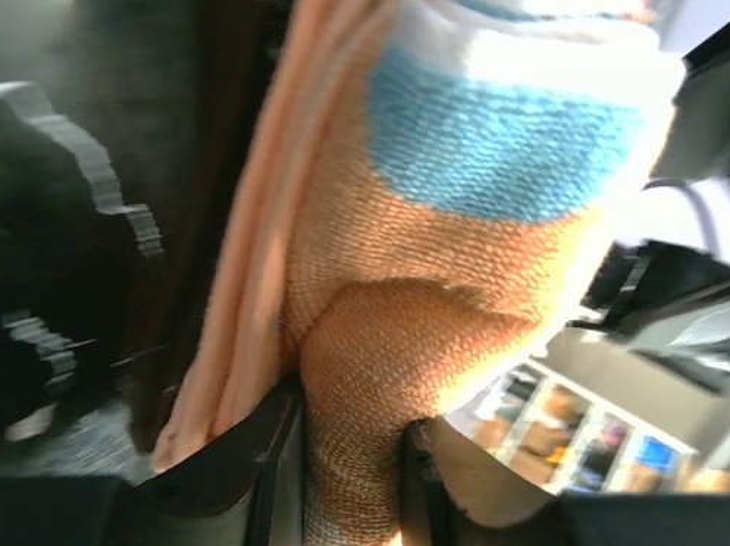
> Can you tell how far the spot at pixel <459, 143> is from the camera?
89mm.
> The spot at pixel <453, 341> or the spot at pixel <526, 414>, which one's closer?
The spot at pixel <453, 341>.
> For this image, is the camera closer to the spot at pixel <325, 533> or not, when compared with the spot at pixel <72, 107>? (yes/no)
No.
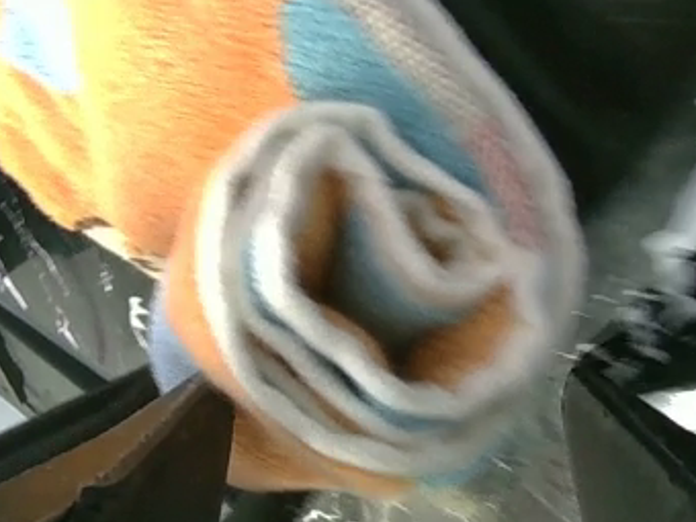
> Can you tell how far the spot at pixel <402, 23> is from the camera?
108mm.
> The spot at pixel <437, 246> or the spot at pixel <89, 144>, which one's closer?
The spot at pixel <437, 246>.
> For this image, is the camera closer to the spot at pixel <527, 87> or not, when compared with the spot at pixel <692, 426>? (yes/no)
Yes.
